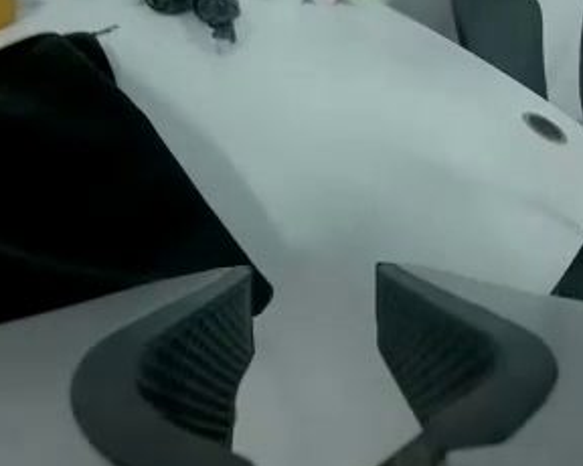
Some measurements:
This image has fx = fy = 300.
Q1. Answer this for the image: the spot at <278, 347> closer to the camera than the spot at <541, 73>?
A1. Yes

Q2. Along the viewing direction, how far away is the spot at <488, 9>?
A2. The spot at <488, 9> sits 0.480 m from the camera.

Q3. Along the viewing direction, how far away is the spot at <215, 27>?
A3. The spot at <215, 27> is at a depth of 0.272 m.

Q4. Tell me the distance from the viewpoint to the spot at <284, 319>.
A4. The camera depth at the spot at <284, 319> is 0.161 m.

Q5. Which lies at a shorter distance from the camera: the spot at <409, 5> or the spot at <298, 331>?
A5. Looking at the spot at <409, 5> and the spot at <298, 331>, the camera sits closer to the spot at <298, 331>.

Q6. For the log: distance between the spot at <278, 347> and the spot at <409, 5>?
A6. Measured in 3D, the distance from the spot at <278, 347> to the spot at <409, 5> is 0.821 m.

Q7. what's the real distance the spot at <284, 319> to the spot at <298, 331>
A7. Going straight from the spot at <284, 319> to the spot at <298, 331> covers 0.009 m.

